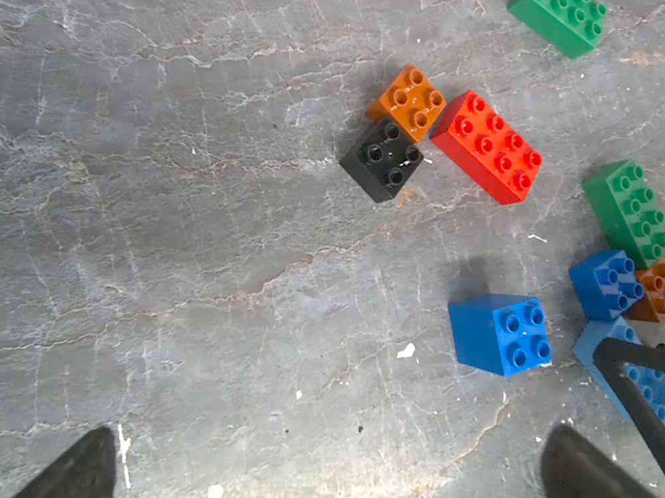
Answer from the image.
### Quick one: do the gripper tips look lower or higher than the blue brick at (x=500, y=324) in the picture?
lower

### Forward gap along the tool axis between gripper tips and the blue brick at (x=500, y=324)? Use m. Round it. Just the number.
0.11

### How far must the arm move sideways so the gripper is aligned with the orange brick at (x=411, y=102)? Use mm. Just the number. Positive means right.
49

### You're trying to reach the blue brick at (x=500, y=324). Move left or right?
right

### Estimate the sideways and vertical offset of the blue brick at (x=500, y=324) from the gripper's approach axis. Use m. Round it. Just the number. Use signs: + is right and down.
0.09, 0.07

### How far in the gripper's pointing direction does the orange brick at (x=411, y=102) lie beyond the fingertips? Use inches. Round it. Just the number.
7

